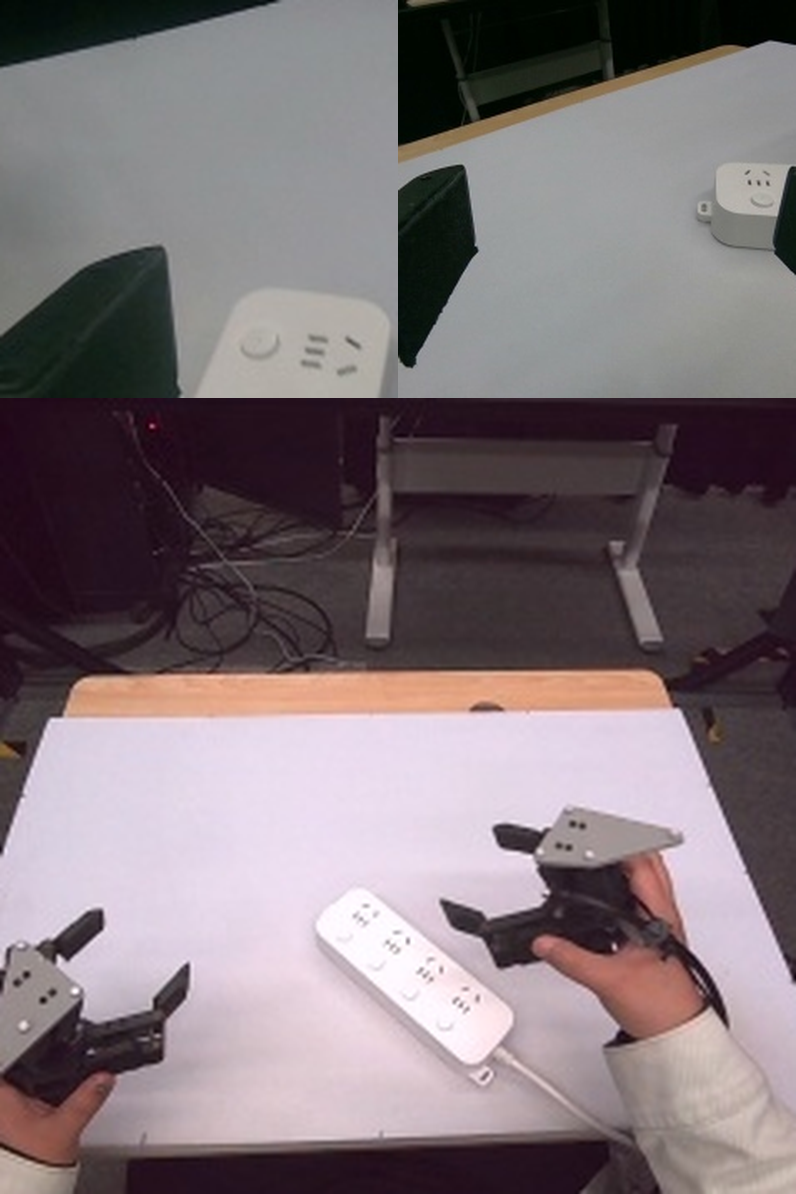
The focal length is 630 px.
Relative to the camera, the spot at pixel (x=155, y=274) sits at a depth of 0.091 m.
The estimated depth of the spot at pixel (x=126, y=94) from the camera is 0.487 m.
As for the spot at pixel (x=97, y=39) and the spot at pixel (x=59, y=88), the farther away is the spot at pixel (x=97, y=39).
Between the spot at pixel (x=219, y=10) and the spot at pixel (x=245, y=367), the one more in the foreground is the spot at pixel (x=245, y=367).
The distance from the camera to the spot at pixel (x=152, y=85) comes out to 0.495 m.
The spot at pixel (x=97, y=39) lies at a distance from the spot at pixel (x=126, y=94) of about 0.158 m.
